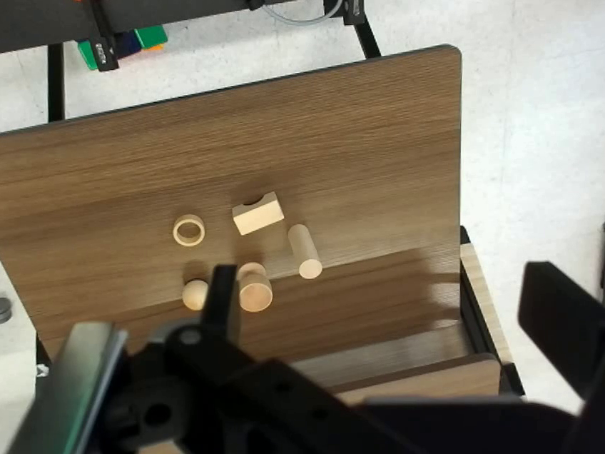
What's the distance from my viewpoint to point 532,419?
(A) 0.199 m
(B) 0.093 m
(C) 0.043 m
(B)
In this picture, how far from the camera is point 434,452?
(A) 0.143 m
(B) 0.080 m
(B)
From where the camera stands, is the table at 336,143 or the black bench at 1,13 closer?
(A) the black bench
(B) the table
(A)
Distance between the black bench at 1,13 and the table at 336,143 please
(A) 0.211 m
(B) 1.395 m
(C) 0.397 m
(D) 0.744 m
(C)
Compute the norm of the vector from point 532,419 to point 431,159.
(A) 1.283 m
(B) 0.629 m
(B)
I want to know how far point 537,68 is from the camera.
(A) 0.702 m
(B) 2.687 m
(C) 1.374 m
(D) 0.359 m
(C)
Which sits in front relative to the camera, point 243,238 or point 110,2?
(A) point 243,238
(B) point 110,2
(B)
